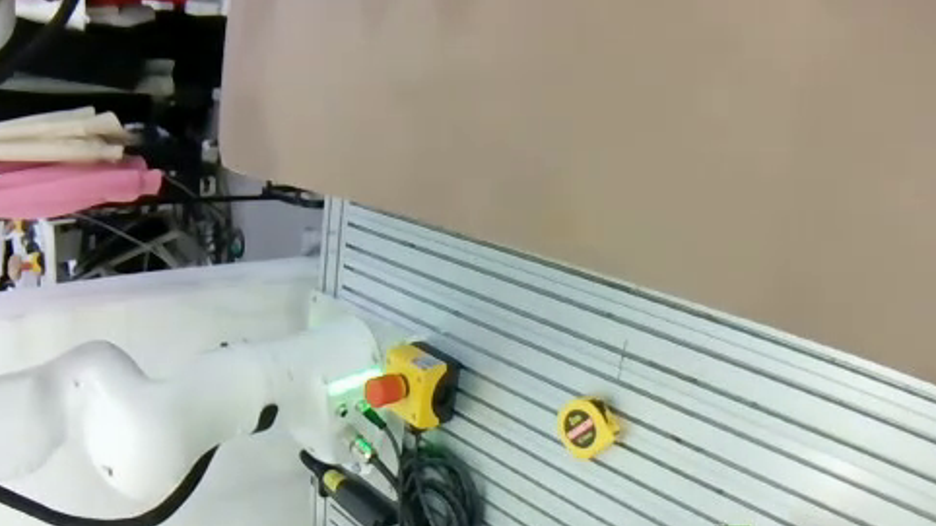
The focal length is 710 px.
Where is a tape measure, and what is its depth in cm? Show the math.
Position in the image: (585, 422)
Edges: (571, 403), (602, 449)
Span in the image = √((602 − 571)² + (449 − 403)²) = 55 px
Real span ≈ 5.6 cm
Distance = focal length × real span / span in the image = 710 × 5.6 / 55 = 72.3 cm
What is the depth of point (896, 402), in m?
0.493
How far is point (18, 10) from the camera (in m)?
1.172
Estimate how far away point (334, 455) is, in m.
0.919
